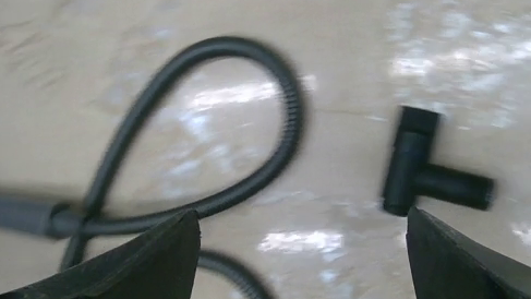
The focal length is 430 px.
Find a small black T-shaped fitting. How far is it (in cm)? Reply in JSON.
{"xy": [411, 176], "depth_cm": 24.8}
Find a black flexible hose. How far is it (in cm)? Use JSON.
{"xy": [89, 225], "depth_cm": 32.4}
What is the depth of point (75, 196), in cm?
35.7
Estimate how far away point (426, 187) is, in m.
0.247
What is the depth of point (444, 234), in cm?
11.5
